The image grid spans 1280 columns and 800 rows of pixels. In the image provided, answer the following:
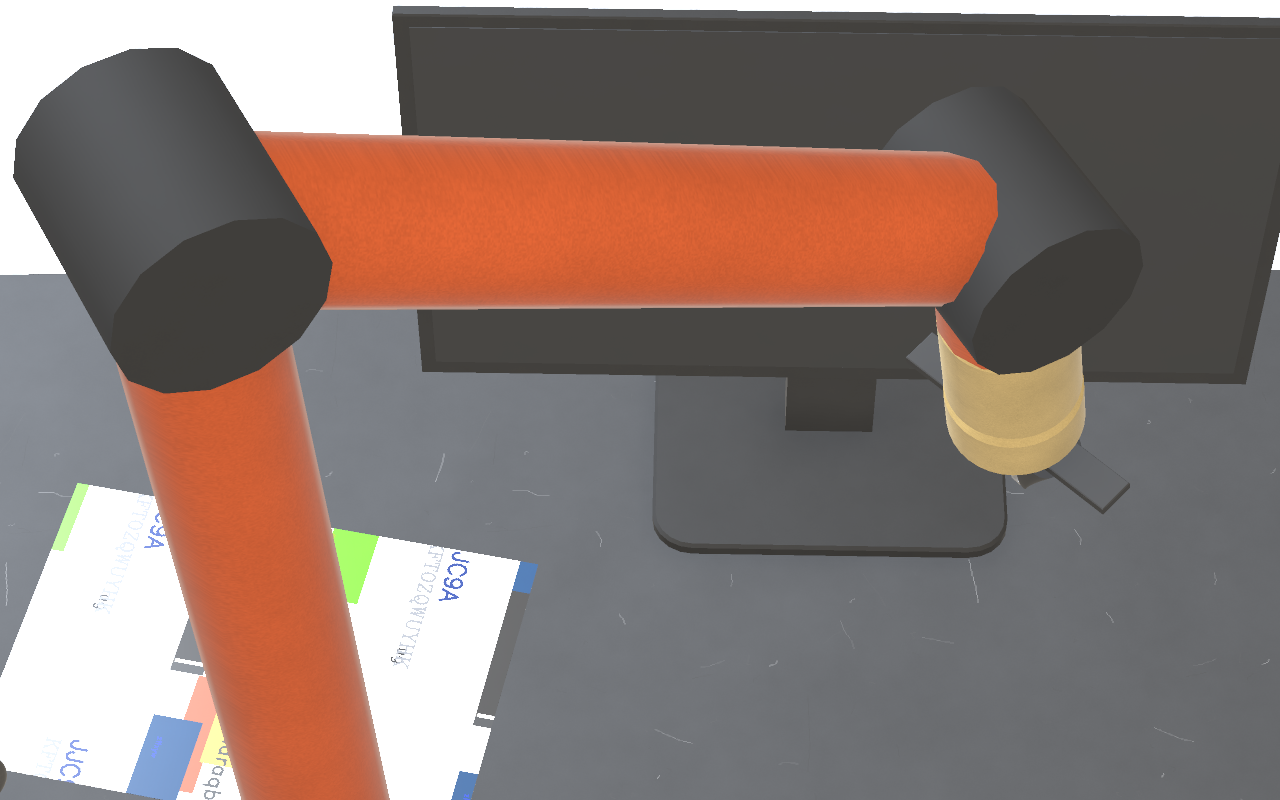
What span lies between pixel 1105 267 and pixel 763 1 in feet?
5.922

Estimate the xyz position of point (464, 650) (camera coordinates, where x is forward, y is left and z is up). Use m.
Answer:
(2.050, 0.106, -0.151)

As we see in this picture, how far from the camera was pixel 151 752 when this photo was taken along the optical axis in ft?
6.581

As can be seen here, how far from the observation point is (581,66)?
1.866 m

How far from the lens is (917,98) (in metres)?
1.881

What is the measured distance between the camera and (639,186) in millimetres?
1385

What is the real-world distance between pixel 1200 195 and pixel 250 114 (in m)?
1.445

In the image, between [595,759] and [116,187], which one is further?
[595,759]

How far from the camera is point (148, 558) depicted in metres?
2.092

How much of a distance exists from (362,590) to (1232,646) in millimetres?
530

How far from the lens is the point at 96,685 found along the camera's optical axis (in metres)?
2.035

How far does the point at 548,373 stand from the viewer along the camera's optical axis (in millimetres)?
2083

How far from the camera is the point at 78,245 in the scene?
1.255 m

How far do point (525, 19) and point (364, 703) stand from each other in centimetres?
44.5

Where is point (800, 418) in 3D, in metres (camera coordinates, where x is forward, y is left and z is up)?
(2.129, -0.101, -0.012)

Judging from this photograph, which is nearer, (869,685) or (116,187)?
(116,187)

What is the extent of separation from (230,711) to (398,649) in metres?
0.524

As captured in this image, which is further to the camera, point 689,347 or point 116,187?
point 689,347

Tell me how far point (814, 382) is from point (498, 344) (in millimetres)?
199

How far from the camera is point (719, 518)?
2.098 m

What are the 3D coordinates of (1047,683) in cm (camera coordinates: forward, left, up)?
(203.5, -24.5, -17.0)
